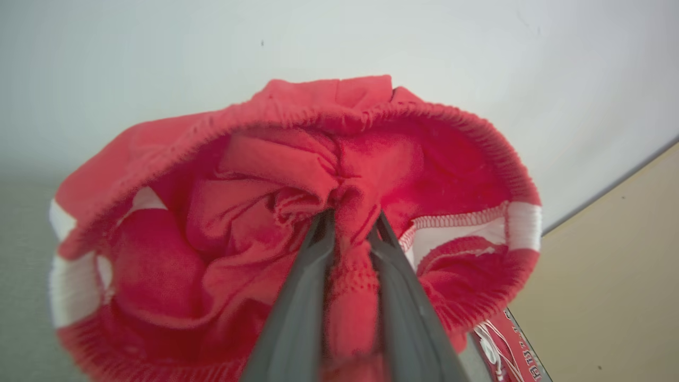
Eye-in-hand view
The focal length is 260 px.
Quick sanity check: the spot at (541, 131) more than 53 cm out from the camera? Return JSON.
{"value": true}
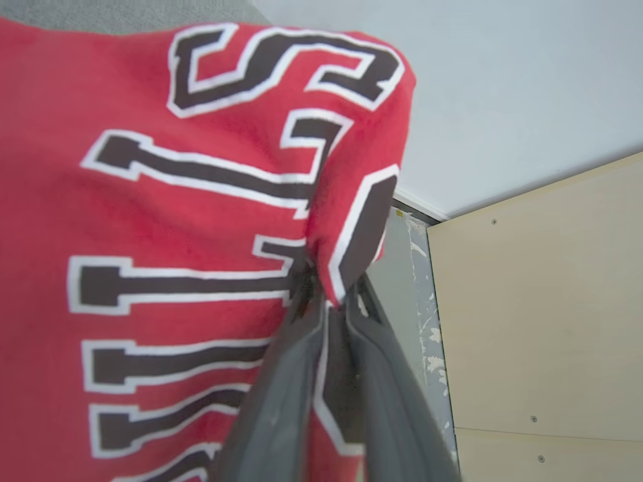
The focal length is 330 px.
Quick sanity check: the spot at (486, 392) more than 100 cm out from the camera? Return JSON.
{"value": false}
